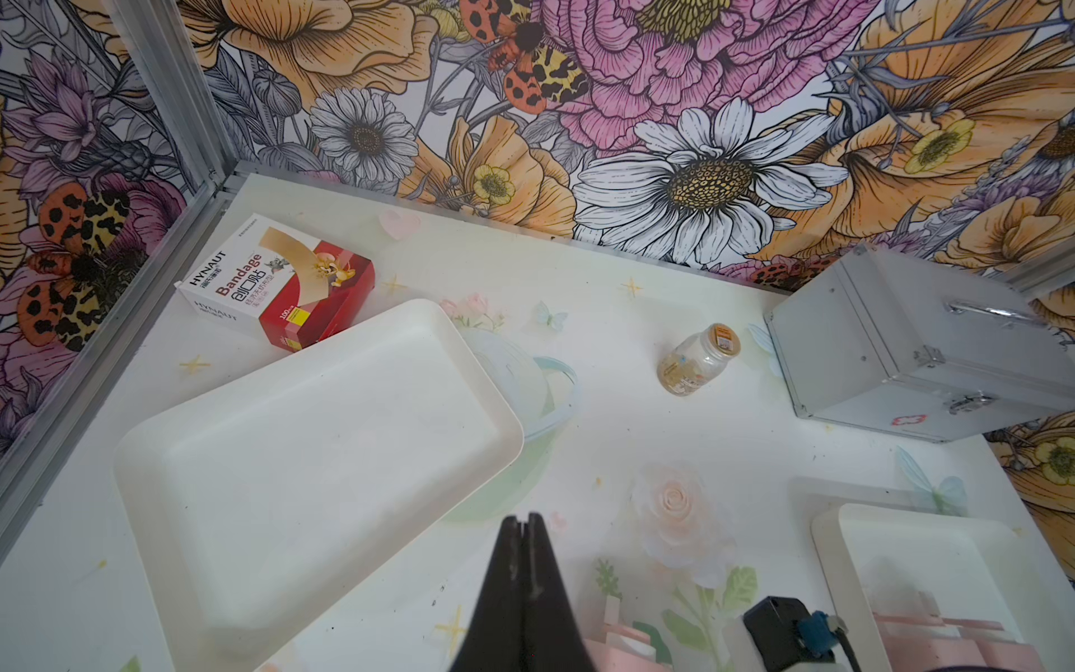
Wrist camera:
When the case at (916, 351) is moved to the jar at (696, 362), does it go right or left in the photo?

left

The location of the polished handle at (957, 306): how do I move the white tray at (289, 477) there, using the camera's left/right, up/down and forward/back?

right by 70.2 cm, up by 14.2 cm and forward by 11.4 cm

In this photo, which way must the white tray at (289, 477) travel vertically to reach the jar at (696, 362): up or down?

up

To put the case at (916, 351) at the white tray at (289, 477), which way in the frame must it move? Answer with up or down.

down

